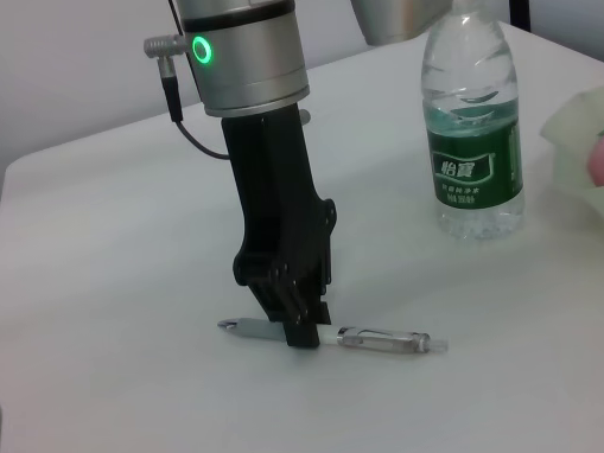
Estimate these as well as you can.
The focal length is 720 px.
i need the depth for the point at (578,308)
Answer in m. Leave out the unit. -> 0.411
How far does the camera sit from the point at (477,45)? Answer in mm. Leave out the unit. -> 423
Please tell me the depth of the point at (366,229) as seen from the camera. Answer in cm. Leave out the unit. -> 53.6
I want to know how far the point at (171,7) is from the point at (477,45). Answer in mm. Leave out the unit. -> 478
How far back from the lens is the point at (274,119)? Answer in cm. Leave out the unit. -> 36.2
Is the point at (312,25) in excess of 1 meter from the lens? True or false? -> false
